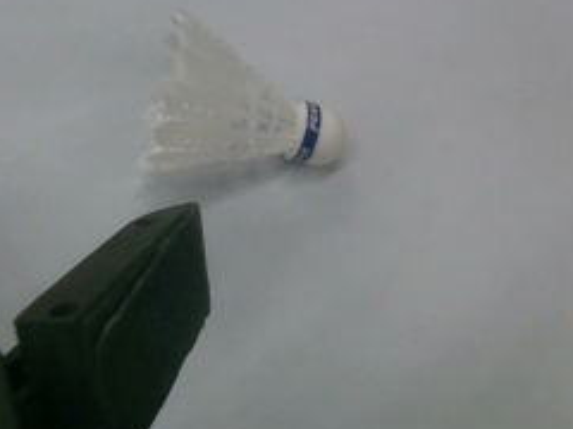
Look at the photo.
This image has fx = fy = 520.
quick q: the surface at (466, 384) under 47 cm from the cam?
Yes.
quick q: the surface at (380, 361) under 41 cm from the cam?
Yes.
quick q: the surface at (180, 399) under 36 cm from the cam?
Yes.
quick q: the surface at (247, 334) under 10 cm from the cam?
No.
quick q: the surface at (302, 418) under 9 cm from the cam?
No.
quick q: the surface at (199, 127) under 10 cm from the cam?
No.
